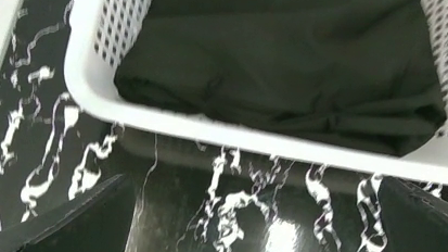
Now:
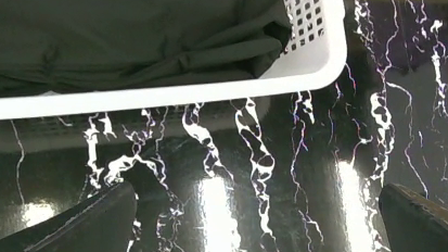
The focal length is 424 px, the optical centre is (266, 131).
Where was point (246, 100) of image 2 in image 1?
[374, 174]
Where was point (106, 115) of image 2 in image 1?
[238, 150]
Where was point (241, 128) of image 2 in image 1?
[360, 200]
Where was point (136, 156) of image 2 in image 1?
[253, 196]
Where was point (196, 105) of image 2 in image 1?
[324, 165]
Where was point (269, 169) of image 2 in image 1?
[378, 250]
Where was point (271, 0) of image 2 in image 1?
[430, 82]
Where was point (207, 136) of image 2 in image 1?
[326, 197]
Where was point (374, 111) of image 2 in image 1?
out of view
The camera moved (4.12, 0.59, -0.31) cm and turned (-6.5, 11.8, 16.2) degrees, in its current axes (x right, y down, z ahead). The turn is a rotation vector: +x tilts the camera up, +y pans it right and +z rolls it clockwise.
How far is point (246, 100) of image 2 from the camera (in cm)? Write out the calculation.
Same point in image 1: (374, 174)
Lens distortion: small
With the camera's turn undone = (374, 174) rotated by (6.5, -11.8, -16.2) degrees = (286, 107)
Parallax in x = 286 - 246 = 40 px
Pixels from centre = 286 - 266 = 20 px
Depth = (focal length * move right - pixels from centre * move ahead) / parallax = (424 * 4.12 - 20 * (-0.31)) / 40 = (1746.88 - (-6.2)) / 40 = 1753.08 / 40 = 43.8 cm
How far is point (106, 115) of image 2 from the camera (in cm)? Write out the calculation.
Same point in image 1: (238, 150)
Lens distortion: small
With the camera's turn undone = (238, 150) rotated by (6.5, -11.8, -16.2) degrees = (149, 122)
Parallax in x = 149 - 106 = 43 px
Pixels from centre = 149 - 266 = -117 px
Depth = (focal length * move right - pixels from centre * move ahead) / parallax = (424 * 4.12 - (-117) * (-0.31)) / 43 = (1746.88 - 36.27) / 43 = 1710.61 / 43 = 39.8 cm
